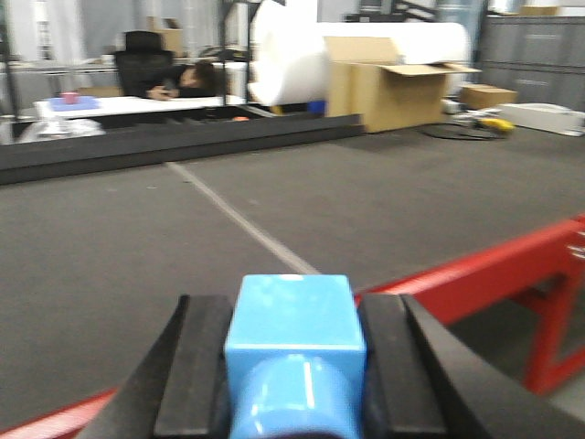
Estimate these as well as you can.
What's the distance between the big white roll at (302,45) and the open cardboard box at (384,78), in millimetres? Return JSON.
Answer: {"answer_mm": 417}
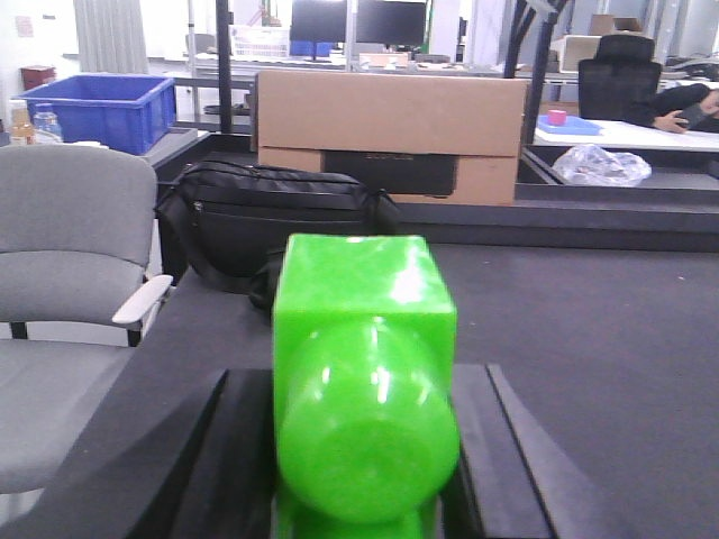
What's the distance between the blue bin at (96,108) and the grey chair at (69,236), in millimetres? Return JSON.
Answer: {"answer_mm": 409}
